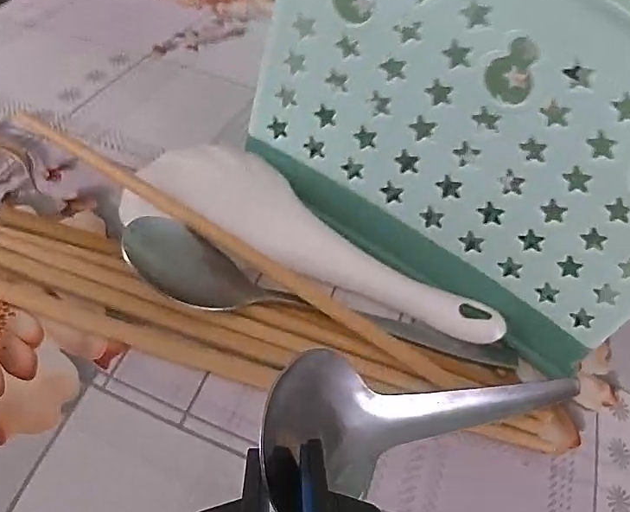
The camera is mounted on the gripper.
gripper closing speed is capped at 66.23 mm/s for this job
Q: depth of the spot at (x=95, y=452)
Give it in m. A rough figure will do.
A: ~0.16 metres
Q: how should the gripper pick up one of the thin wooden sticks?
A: close the jaws gently across the middle of a stick that's lying on top, so it doesn't drag the others along.
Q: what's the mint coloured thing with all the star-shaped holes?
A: it looks like a plastic basket or holder, probably for utensils.
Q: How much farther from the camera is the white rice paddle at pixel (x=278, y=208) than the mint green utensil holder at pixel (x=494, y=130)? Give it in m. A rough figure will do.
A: ~0.05 metres
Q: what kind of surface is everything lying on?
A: it's all on a pale surface with a floral and grid-line pattern.
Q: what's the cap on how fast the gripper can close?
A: the gripper's closing speed is capped at 66.23 mm/s.
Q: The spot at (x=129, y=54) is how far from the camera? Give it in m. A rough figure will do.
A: ~0.33 metres
